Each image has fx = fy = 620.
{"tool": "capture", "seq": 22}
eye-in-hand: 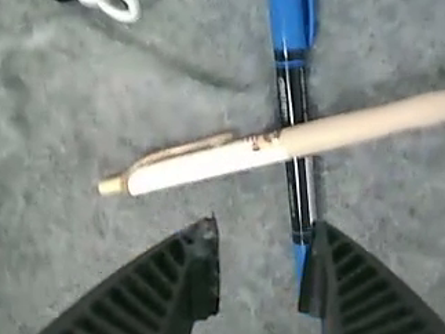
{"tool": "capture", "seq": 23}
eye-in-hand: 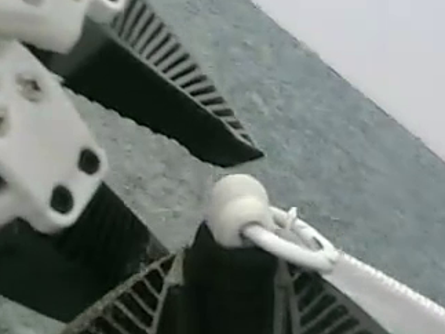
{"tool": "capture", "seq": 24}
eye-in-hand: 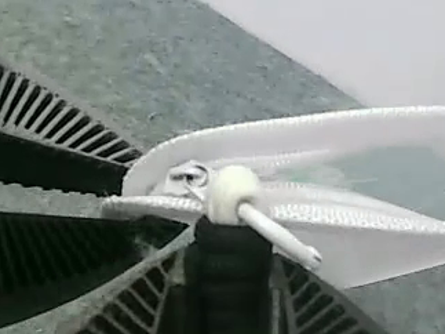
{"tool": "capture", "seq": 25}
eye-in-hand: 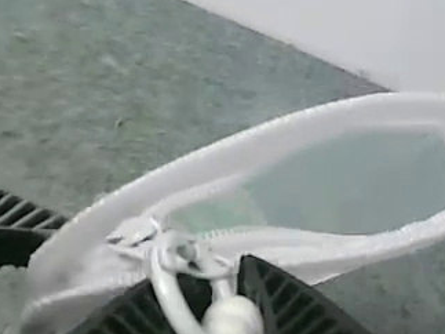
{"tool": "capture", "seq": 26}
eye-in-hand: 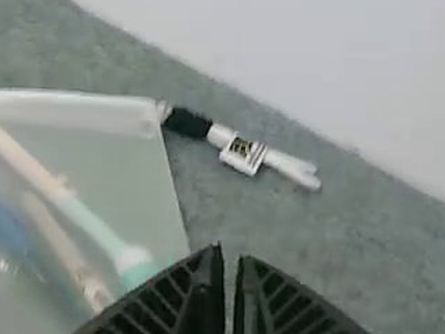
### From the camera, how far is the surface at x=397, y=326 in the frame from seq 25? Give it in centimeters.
34

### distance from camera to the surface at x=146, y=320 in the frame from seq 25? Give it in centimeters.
11

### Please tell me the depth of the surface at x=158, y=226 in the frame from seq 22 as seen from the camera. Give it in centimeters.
25

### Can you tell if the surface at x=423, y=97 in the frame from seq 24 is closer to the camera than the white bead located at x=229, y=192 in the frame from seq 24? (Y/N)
N.

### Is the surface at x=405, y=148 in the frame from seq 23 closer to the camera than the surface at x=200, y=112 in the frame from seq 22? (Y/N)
N.

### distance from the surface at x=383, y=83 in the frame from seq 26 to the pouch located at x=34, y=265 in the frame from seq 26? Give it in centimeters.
31

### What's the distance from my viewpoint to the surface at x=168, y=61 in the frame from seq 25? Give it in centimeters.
49

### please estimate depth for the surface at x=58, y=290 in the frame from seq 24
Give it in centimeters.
15

